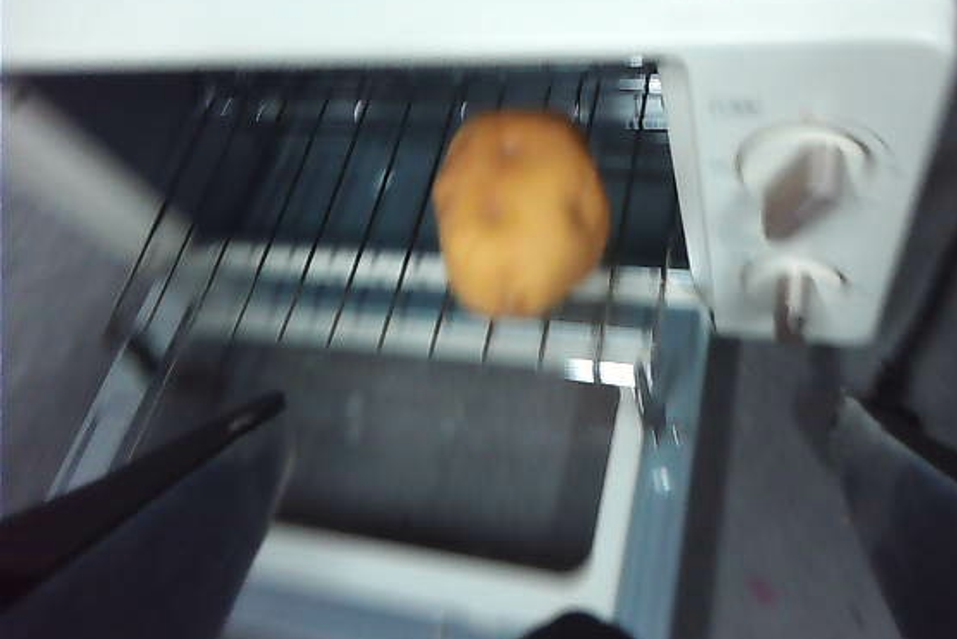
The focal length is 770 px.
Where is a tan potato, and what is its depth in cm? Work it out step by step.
Pixel: (518, 192)
Opposite edges: (505, 111), (539, 313)
Size in pixels = √((539 − 505)² + (313 − 111)²) = 205 px
Real size ≈ 7.6 cm
Depth = focal length × real size ÷ size in pixels = 770 × 7.6 ÷ 205 = 28.5 cm
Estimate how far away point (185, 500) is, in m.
0.10
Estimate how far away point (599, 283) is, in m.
0.33
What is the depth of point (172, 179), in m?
0.36
